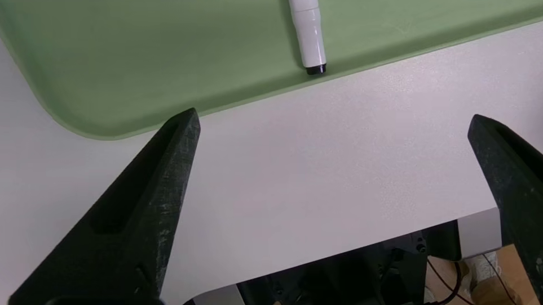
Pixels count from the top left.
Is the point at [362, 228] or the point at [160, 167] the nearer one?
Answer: the point at [160, 167]
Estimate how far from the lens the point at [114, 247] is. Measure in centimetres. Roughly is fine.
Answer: approximately 7 centimetres
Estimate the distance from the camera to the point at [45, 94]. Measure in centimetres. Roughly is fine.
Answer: approximately 22 centimetres
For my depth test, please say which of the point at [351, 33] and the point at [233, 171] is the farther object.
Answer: the point at [233, 171]
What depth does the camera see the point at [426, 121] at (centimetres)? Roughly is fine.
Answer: approximately 24 centimetres
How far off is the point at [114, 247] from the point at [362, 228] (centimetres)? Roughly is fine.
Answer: approximately 23 centimetres
